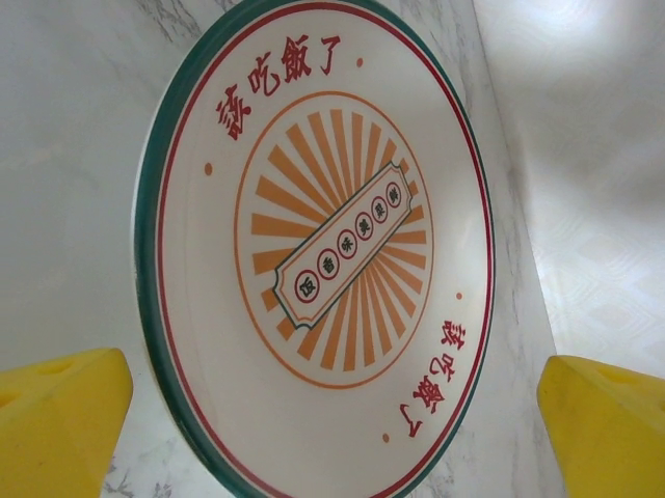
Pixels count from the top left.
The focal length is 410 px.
Operator: Tell me if the point at <599, 28> is nearer to the camera than 0.6 m.
Options: No | Yes
Robot: Yes
Operator: Please tell me the depth of the point at <502, 65> as seen from the camera.
Options: 0.300 m | 0.595 m
Robot: 0.300 m
Operator: Estimate the distance between the camera and the point at <144, 308>.
Options: 0.098 m | 0.148 m
Robot: 0.098 m
Operator: Give me the depth of the point at <350, 91>.
Options: 0.173 m | 0.553 m | 0.310 m | 0.988 m
Robot: 0.173 m
Operator: The point at <523, 305> is further than the point at <440, 67> by how much?
Options: 0.314 m | 0.206 m | 0.135 m | 0.089 m
Robot: 0.135 m
